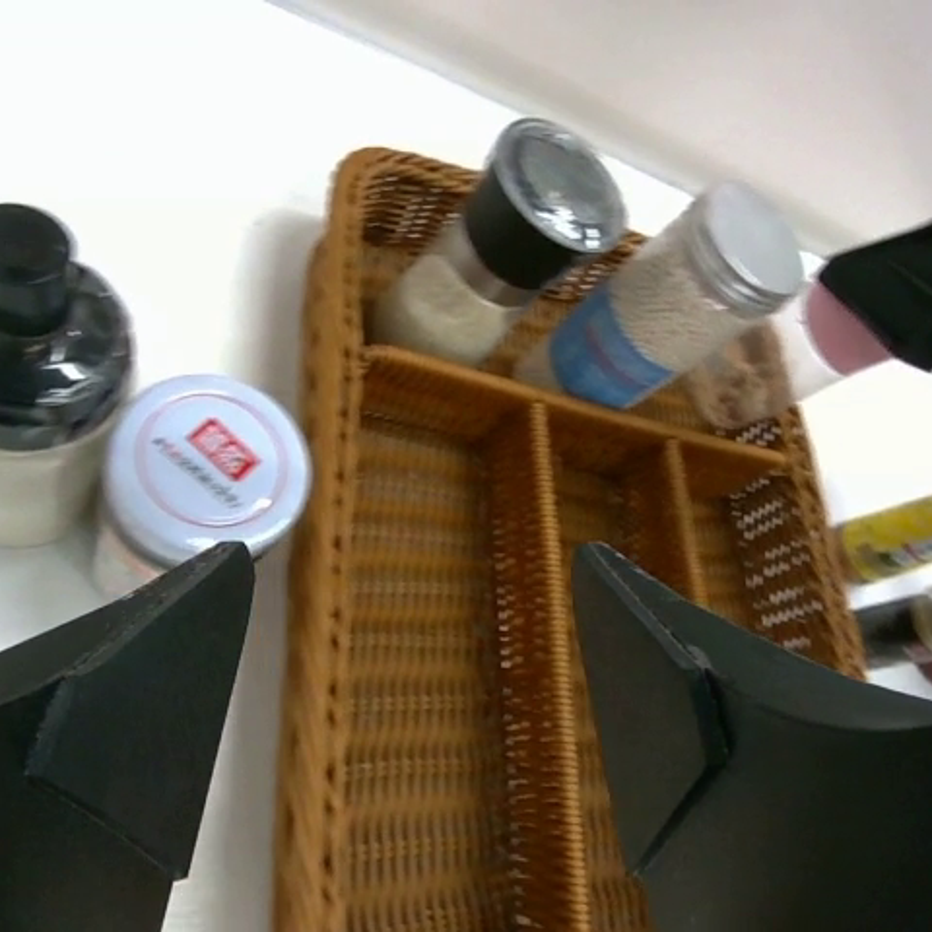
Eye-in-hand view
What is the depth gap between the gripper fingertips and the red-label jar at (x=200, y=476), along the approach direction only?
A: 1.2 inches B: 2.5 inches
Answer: B
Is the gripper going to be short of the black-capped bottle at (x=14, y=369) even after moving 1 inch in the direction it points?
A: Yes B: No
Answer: A
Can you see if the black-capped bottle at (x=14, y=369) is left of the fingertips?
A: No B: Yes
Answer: B
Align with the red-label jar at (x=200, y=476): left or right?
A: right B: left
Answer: B
